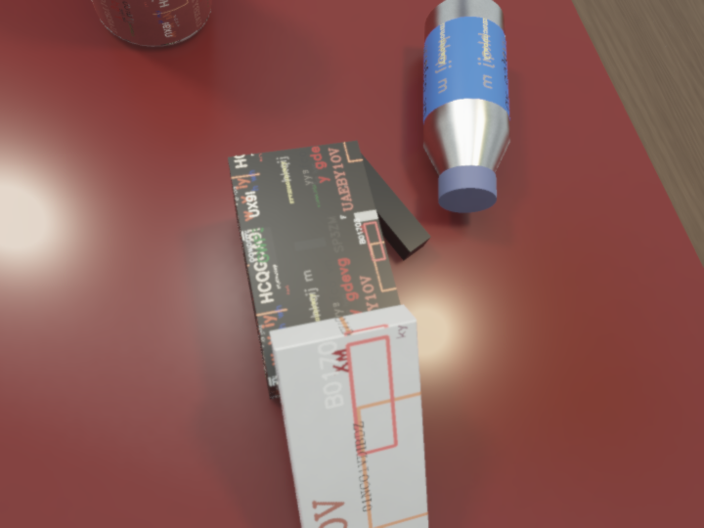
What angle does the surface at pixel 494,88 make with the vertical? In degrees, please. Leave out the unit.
70
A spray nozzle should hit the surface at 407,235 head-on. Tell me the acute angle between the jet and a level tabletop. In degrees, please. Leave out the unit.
90
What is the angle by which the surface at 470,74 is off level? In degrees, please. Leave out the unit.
13
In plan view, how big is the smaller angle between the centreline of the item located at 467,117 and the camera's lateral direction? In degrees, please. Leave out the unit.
87
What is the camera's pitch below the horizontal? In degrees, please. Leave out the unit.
70
